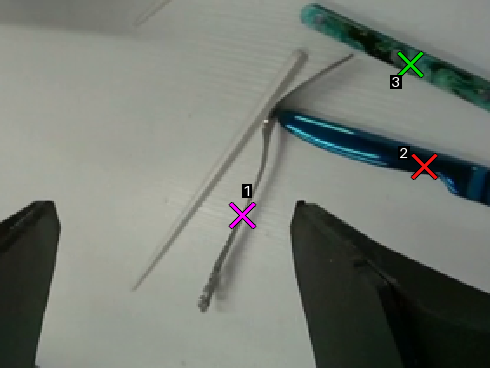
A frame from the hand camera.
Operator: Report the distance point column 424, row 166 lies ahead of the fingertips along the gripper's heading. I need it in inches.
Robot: 3.8 in
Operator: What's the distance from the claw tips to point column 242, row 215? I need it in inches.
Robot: 8.4 in
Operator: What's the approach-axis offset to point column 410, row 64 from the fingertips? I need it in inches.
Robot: 5.1 in
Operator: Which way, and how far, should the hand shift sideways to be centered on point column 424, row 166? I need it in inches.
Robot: right: 5.3 in
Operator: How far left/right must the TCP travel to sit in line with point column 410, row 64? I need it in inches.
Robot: right: 4.8 in
